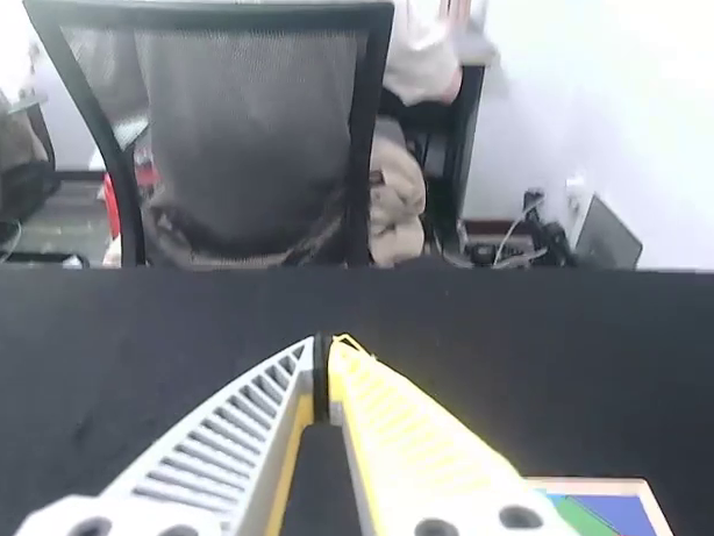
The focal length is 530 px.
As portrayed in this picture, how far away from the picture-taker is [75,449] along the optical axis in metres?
0.386

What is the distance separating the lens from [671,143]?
123.4cm

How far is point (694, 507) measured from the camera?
35.6cm

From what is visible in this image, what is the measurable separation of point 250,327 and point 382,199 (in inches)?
22.96

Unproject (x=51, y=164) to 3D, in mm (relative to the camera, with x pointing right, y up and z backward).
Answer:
(-1253, 425, -2154)

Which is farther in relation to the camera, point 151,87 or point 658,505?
point 151,87

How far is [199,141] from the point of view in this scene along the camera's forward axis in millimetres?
827

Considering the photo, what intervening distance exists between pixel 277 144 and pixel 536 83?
1222 mm

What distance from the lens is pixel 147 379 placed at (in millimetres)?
442

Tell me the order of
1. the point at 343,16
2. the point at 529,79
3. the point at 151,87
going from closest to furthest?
1. the point at 343,16
2. the point at 151,87
3. the point at 529,79

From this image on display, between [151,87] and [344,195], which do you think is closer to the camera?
[151,87]

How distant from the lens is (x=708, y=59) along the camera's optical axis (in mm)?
1115

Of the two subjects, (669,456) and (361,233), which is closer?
(669,456)

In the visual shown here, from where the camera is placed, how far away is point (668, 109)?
123.8cm

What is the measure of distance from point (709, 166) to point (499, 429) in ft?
3.361

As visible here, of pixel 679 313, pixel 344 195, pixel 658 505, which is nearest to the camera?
pixel 658 505

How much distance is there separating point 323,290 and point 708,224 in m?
0.984

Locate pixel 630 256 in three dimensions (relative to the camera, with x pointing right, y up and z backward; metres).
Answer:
(0.712, 0.031, -1.396)

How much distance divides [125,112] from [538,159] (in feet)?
4.574

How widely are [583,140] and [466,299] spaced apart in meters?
1.243

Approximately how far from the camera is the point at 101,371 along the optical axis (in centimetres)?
44.9

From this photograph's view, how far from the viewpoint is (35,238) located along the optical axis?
2012 millimetres

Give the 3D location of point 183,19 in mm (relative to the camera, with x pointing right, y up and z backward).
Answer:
(-220, 315, -663)
